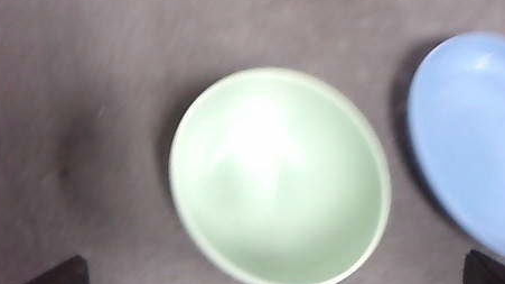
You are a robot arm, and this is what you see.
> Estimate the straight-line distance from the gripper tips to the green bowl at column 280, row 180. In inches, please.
9.0 inches
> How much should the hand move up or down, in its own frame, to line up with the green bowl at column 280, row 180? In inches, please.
2.9 inches down
